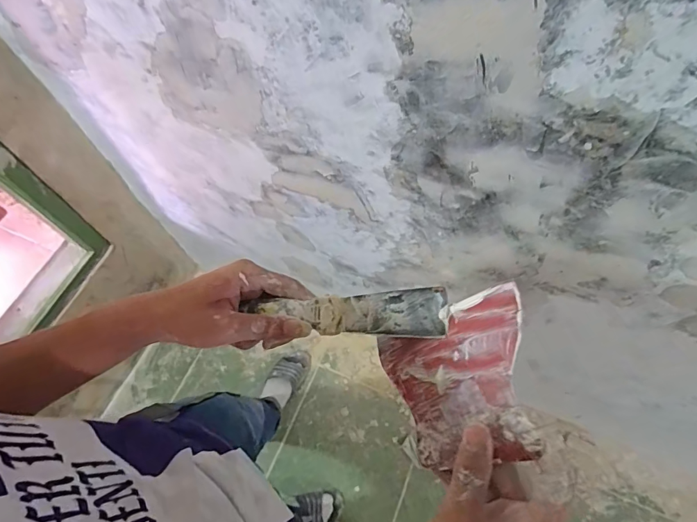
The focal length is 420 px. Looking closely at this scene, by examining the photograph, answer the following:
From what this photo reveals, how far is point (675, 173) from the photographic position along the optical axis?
437 millimetres

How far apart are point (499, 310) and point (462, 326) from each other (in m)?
0.030

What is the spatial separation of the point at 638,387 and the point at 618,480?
59.7 cm

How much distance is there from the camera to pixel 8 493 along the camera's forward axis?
21.2cm

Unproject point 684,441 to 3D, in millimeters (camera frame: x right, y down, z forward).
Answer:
(854, 457, 1071)

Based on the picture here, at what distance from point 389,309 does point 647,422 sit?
106.8 cm

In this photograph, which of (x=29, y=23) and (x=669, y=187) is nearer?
(x=669, y=187)

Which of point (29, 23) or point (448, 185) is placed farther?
point (29, 23)

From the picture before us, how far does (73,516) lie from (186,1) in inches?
20.79

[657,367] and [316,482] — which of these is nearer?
[657,367]

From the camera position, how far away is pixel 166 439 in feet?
1.402

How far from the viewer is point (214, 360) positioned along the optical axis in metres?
1.494

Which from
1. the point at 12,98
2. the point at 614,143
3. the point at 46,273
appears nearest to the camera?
the point at 614,143

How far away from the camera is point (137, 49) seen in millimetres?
620

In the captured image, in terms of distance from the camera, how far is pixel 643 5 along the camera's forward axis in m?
0.323

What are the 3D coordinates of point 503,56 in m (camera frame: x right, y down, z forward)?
(0.148, -0.195, 0.403)

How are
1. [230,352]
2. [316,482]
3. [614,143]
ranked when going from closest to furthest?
[614,143], [316,482], [230,352]

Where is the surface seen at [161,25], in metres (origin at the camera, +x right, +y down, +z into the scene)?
(-0.247, -0.312, 0.558)

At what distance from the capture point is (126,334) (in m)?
0.336

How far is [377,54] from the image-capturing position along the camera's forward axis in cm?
46.1

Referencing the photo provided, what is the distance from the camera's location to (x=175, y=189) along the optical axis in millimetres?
1032

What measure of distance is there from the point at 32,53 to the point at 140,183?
370 millimetres

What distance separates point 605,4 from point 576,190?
0.745 ft
